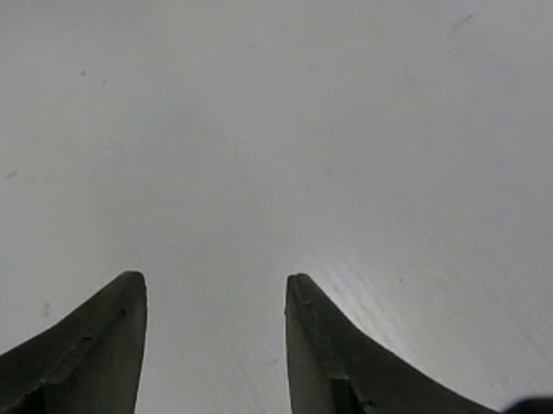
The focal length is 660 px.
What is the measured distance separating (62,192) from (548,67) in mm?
295

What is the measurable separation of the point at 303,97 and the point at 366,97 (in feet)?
0.127

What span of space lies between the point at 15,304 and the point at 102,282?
0.190 ft

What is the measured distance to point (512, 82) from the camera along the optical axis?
0.356m

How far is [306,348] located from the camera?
0.333ft

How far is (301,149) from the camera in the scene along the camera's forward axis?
37.5 centimetres

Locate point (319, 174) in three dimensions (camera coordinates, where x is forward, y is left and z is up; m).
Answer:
(0.362, -0.023, 0.018)

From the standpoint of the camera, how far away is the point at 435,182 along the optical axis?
1.107ft

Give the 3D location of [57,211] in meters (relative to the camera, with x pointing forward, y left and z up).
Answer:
(0.408, 0.139, -0.003)

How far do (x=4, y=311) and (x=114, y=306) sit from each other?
29.7cm

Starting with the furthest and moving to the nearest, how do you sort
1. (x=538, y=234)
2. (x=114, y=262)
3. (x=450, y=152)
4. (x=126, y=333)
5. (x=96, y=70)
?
(x=96, y=70)
(x=114, y=262)
(x=450, y=152)
(x=538, y=234)
(x=126, y=333)

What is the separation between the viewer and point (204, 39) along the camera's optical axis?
0.451 metres

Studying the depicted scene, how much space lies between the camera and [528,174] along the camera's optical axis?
0.324 metres

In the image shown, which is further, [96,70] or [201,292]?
[96,70]

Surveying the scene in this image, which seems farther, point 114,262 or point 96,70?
point 96,70

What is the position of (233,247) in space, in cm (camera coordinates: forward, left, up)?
(35.3, 2.4, -2.2)

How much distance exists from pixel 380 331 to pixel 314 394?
0.728ft

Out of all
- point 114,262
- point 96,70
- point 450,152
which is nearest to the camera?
point 450,152

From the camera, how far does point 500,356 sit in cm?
28.3

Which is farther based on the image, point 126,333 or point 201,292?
point 201,292

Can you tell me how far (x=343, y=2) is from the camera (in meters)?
0.428

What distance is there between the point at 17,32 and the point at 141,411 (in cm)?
35.4

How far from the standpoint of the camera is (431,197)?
1.095 feet
